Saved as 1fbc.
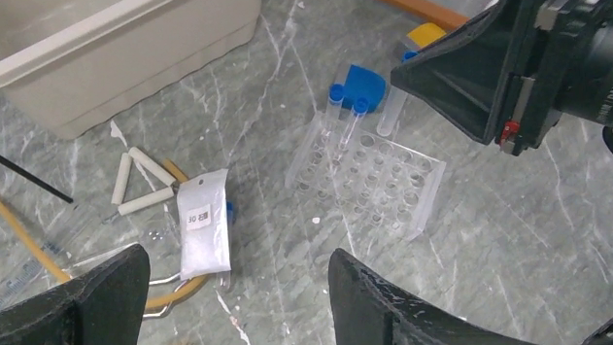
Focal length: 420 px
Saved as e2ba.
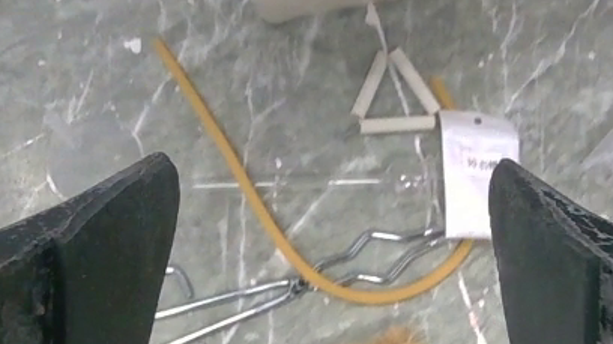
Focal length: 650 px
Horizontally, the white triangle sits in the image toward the right.
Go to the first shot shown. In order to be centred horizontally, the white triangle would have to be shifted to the right.
